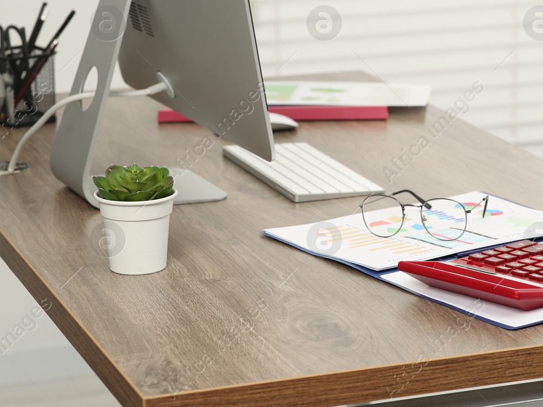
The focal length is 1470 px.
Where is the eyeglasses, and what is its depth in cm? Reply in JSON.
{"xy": [430, 211], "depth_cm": 135.3}
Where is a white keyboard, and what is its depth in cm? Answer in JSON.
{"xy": [302, 173], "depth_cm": 145.3}
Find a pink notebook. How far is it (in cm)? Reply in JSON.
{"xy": [304, 112], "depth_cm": 170.7}
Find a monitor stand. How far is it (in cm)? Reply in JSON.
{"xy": [91, 116], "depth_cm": 136.3}
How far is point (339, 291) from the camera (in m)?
1.171
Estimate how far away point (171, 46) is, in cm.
136.4
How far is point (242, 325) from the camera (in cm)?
110.8
